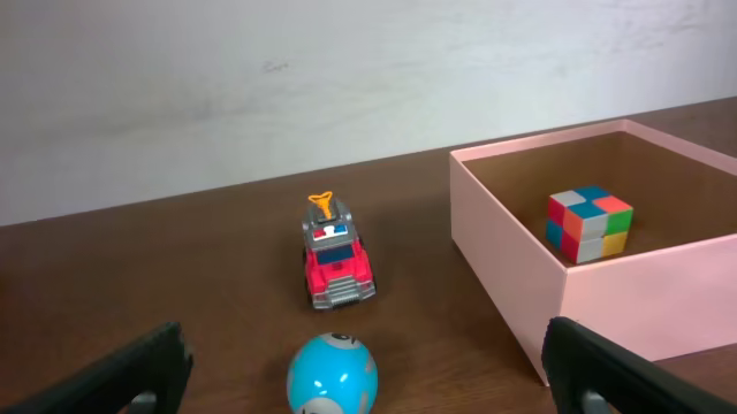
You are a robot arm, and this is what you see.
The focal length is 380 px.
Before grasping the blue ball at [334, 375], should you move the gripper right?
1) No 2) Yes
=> 1
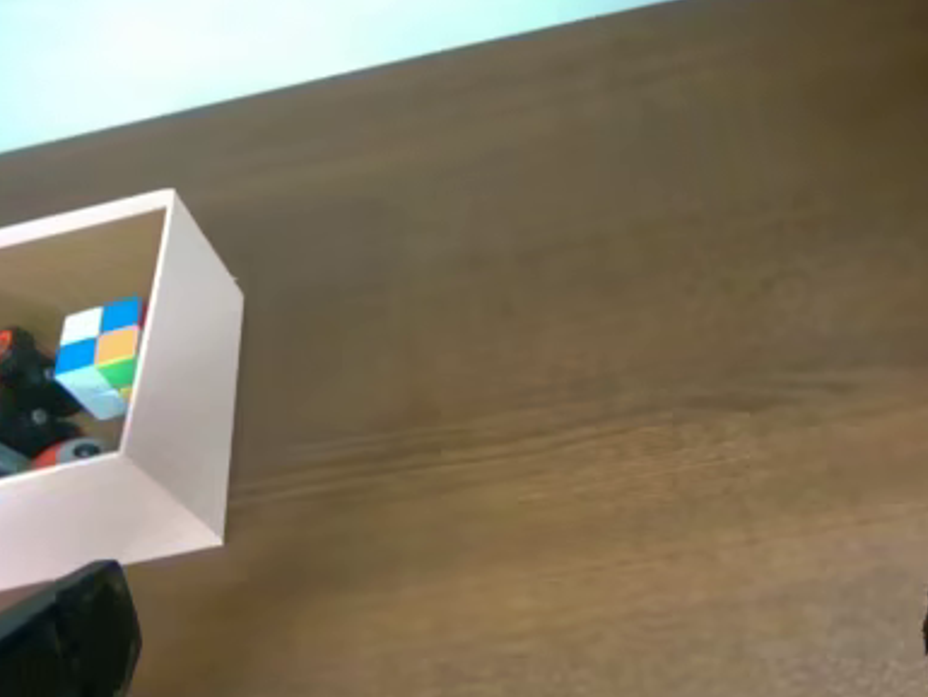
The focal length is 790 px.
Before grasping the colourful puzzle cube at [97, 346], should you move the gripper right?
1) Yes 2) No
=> 2
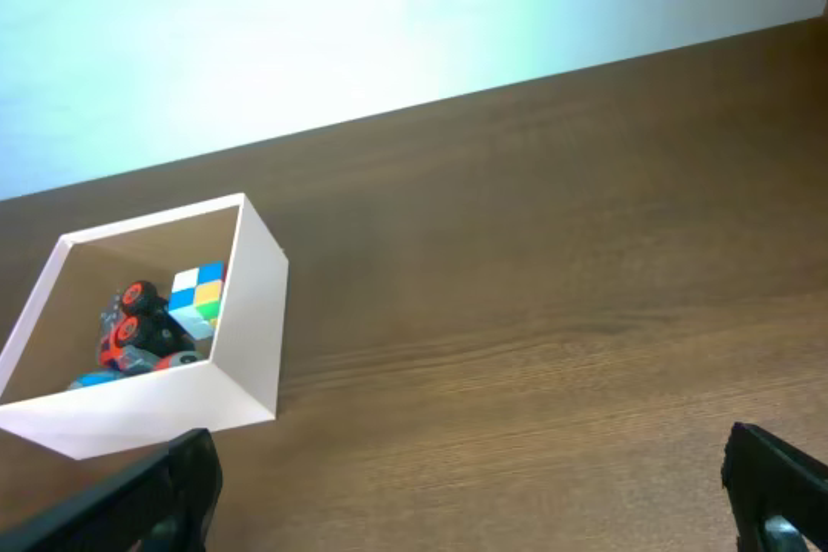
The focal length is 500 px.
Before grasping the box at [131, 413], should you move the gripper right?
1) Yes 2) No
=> 2
